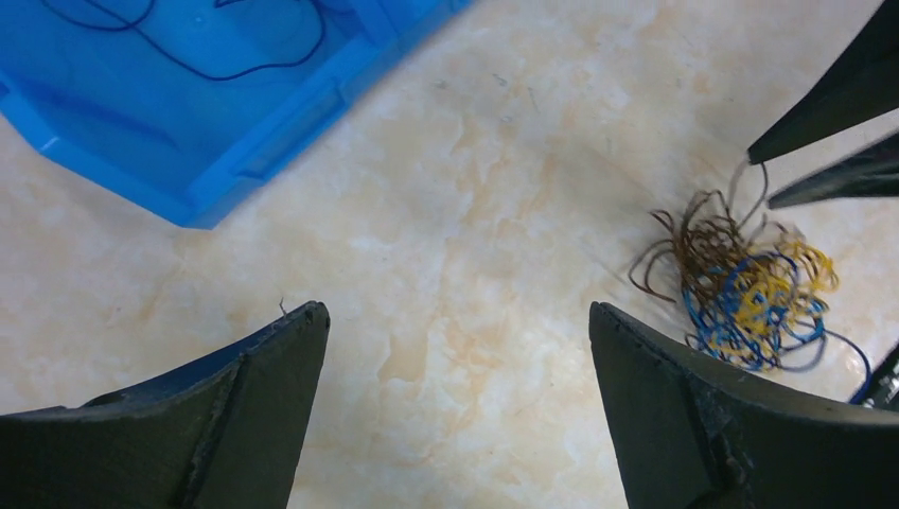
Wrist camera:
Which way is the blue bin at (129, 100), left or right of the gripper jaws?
left
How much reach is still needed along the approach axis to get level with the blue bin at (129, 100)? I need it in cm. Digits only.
17.6
